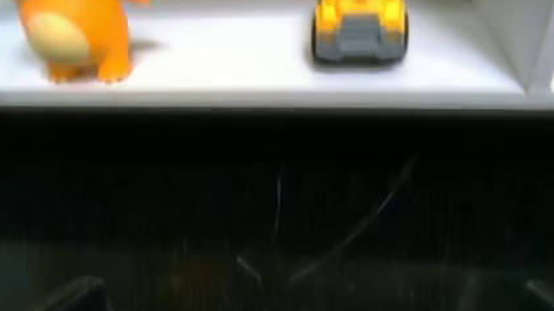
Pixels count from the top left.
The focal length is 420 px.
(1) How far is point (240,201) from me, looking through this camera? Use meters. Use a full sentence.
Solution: In camera coordinates, point (240,201) has a depth of 0.334 m.
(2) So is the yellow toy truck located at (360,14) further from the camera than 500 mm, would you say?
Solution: No.
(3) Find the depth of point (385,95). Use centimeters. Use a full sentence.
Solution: Measured from the camera, point (385,95) is 27.6 cm away.
